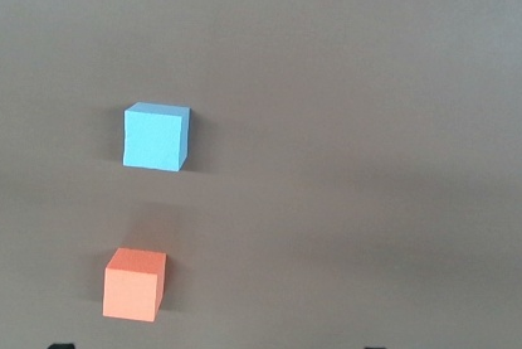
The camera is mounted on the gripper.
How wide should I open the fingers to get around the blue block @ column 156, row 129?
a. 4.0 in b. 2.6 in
b.

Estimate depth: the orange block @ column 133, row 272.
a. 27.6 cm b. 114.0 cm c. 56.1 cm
c.

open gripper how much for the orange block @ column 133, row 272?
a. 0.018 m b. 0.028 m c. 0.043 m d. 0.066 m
d.

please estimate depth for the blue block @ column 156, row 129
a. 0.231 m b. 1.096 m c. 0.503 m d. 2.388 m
c.

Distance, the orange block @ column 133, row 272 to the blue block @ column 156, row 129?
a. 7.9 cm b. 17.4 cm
b.

